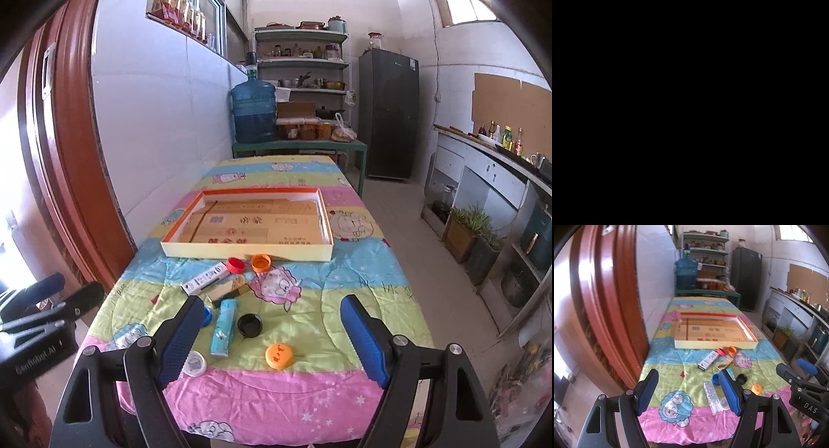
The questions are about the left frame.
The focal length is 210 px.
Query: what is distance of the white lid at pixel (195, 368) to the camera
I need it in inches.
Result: roughly 7.9 inches
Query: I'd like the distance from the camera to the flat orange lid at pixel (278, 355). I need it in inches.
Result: roughly 8.1 inches
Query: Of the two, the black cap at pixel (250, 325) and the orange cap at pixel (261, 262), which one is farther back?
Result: the orange cap
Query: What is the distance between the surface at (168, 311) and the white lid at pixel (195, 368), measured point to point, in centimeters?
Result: roughly 10.1 centimeters
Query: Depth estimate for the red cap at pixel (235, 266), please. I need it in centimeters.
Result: roughly 31.8 centimeters
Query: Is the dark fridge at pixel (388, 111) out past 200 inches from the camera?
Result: no
